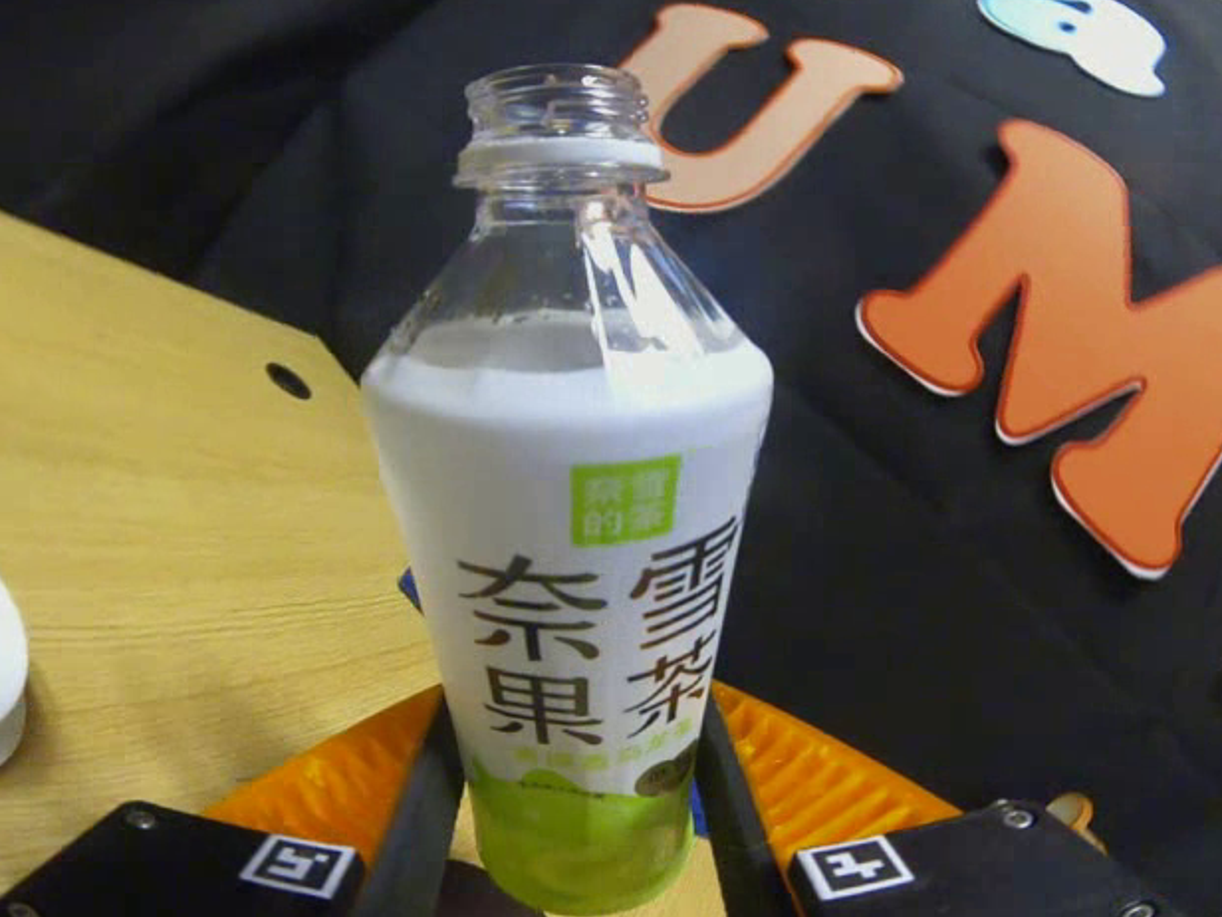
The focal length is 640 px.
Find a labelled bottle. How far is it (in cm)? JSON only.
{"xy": [564, 388], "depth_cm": 7.3}
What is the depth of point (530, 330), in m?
0.08
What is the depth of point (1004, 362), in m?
0.42
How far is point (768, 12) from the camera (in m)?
0.56
